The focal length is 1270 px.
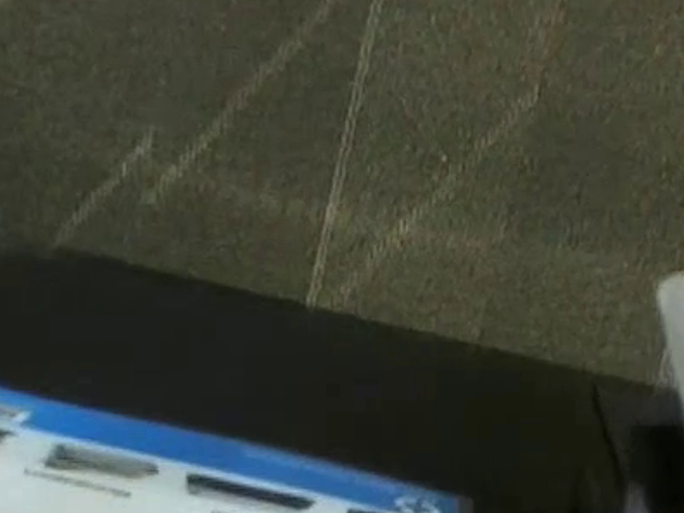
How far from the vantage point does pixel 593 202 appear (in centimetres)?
103.4

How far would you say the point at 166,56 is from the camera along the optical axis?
3.499 ft

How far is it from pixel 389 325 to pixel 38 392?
1.375 ft

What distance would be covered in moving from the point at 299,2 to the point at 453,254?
9.36 inches

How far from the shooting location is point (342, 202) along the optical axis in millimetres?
1062

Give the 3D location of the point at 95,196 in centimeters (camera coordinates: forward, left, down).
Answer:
(109.1, 20.1, -4.9)

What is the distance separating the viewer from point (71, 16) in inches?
42.27

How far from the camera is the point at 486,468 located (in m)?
0.707

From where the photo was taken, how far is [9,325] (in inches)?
31.24

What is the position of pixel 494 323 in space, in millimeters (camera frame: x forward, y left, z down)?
(1058, -129, 57)

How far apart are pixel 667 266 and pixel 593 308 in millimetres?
71

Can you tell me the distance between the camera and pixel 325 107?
3.455ft

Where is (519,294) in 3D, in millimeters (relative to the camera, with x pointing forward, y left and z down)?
(1052, -149, 32)

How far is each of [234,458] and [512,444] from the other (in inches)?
8.06

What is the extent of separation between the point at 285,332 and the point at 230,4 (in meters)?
0.289

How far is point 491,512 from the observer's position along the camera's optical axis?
24.91 inches

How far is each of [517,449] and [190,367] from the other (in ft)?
0.676

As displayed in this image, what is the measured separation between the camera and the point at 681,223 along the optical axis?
1.026m
